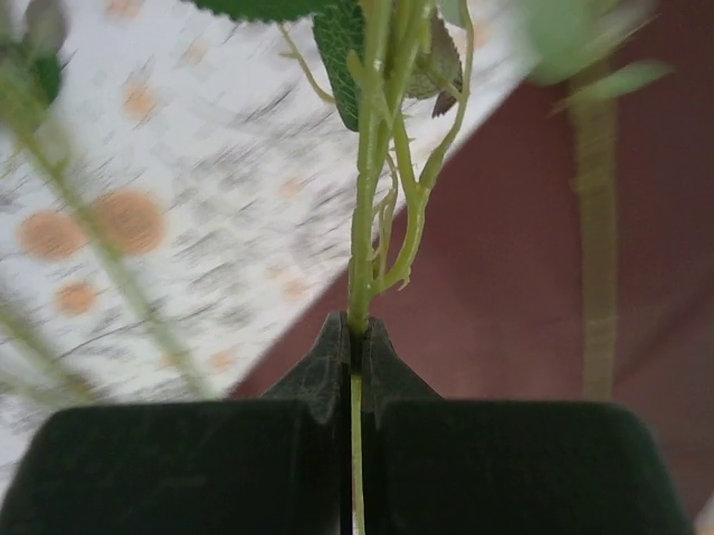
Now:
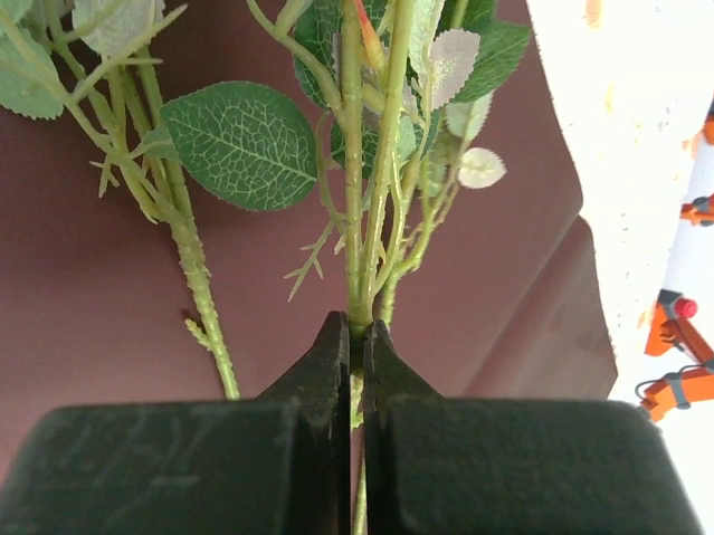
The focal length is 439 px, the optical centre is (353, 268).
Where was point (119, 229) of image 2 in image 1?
[564, 129]
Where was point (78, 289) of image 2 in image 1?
[547, 155]
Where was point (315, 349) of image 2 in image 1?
on the gripper
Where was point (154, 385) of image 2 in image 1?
[563, 206]
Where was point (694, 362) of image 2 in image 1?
out of view
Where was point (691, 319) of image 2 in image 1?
out of view
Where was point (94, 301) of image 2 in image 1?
[550, 161]
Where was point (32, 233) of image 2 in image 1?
[538, 130]
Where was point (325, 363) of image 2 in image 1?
on the gripper
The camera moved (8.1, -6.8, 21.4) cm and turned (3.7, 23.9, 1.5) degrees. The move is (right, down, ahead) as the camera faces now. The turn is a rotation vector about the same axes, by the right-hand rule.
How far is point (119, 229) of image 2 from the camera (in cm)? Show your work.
Match in image 1: (564, 129)
Lens distortion: small
Without the rotation = (564, 129) rotated by (-3.7, -23.9, -1.5) degrees = (362, 169)
Parallax in x = 362 - 119 = 243 px
Pixels from centre = 362 - 353 = 9 px
Depth = (focal length * move right - pixels from centre * move ahead) / parallax = (439 * 8.1 - 9 * 21.4) / 243 = (3555.9 - 192.6) / 243 = 3363.3 / 243 = 13.8 cm
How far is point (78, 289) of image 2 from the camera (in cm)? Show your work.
Match in image 1: (547, 155)
Lens distortion: small
Without the rotation = (547, 155) rotated by (-3.7, -23.9, -1.5) degrees = (349, 191)
Parallax in x = 349 - 78 = 271 px
Pixels from centre = 349 - 353 = -4 px
Depth = (focal length * move right - pixels from centre * move ahead) / parallax = (439 * 8.1 - (-4) * 21.4) / 271 = (3555.9 - (-85.6)) / 271 = 3641.5 / 271 = 13.4 cm
